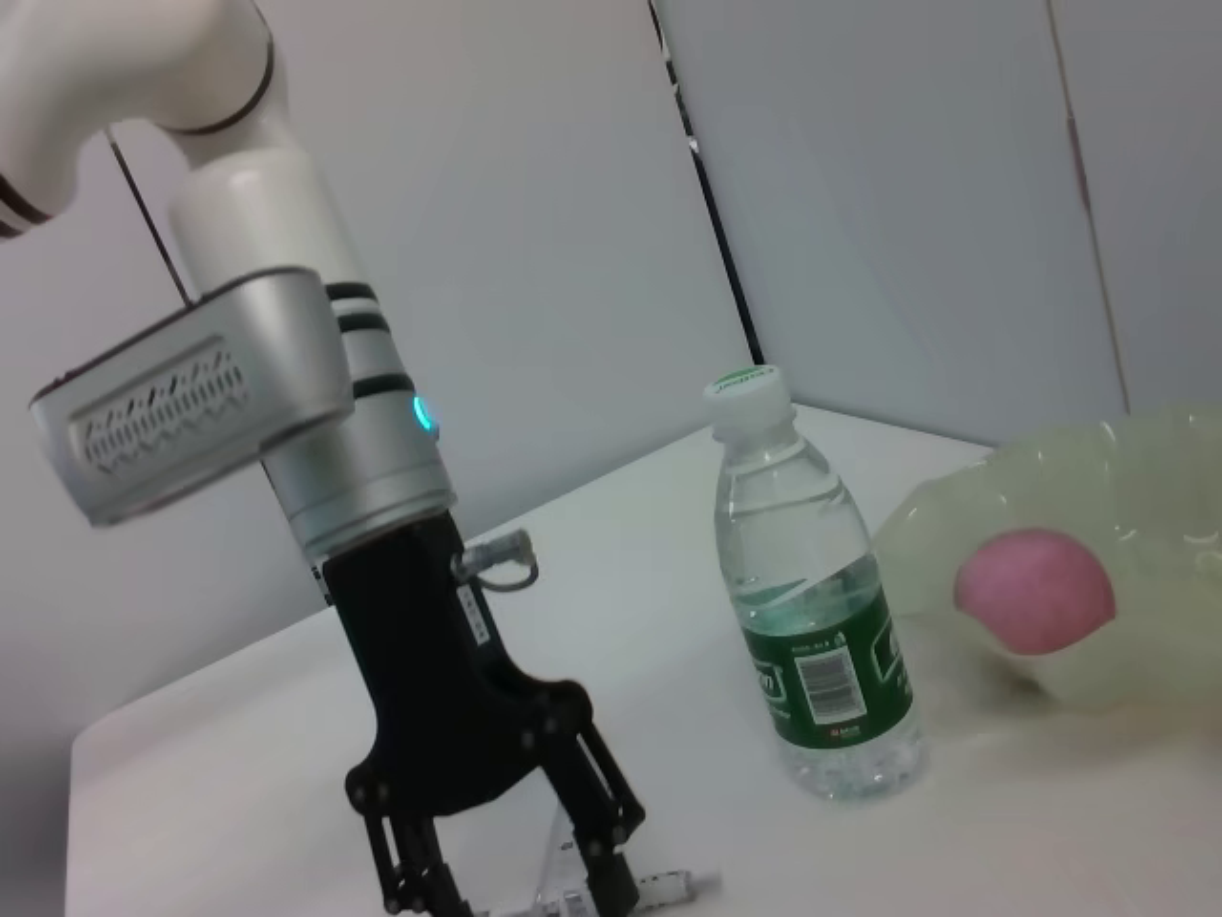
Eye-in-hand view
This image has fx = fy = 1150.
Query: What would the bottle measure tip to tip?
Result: 0.182 m
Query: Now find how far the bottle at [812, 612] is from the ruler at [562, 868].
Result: 0.161 m
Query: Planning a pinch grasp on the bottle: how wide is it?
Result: 0.058 m
